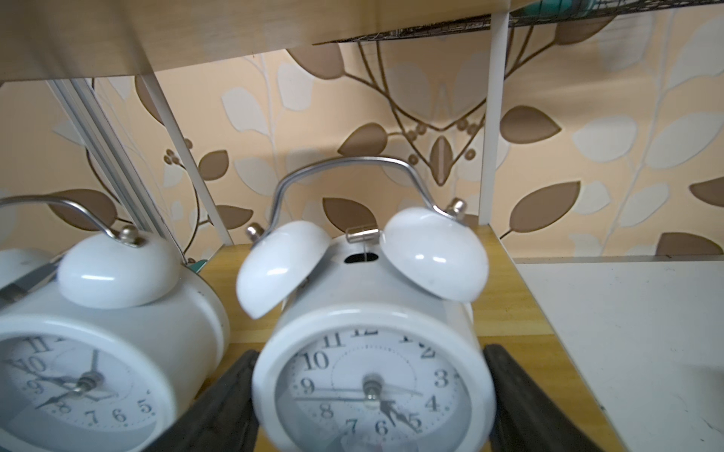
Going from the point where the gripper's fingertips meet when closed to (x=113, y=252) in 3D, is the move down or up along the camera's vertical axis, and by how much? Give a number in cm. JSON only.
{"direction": "up", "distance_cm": 4.0}

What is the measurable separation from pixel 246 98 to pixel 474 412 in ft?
1.538

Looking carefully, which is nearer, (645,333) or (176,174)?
(645,333)

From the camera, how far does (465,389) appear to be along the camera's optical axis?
67 millimetres

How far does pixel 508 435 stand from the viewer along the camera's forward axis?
2.51 inches

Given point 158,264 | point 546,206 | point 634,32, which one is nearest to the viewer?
point 158,264

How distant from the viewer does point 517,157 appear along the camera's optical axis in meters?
0.391

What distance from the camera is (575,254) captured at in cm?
45.4

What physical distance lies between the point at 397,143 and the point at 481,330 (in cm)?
30.6

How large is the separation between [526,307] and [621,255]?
0.431 meters

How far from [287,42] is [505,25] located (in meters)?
0.155

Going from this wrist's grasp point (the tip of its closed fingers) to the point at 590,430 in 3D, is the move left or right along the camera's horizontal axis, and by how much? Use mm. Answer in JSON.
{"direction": "right", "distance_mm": 97}

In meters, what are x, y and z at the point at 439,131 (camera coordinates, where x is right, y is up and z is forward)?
(0.109, 0.128, 0.388)

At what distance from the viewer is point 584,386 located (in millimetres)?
126

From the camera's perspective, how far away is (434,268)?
0.073 m

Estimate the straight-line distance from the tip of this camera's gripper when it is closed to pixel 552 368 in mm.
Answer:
107

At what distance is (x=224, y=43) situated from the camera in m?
0.153

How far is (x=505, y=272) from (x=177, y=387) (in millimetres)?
208

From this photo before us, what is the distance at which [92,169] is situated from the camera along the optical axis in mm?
460

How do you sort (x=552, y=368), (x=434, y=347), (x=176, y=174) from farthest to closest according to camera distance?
(x=176, y=174) → (x=552, y=368) → (x=434, y=347)

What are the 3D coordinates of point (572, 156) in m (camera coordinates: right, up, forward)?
(0.307, 0.091, 0.381)

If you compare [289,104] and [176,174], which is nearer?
[289,104]

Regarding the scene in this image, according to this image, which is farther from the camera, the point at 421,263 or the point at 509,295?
the point at 509,295

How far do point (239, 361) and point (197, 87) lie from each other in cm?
48.0

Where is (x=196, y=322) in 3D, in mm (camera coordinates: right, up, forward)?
(-80, -44, 118)

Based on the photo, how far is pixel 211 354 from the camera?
4.85 inches

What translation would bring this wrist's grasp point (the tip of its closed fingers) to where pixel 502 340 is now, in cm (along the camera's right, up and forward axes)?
(8.0, -1.6, 5.6)
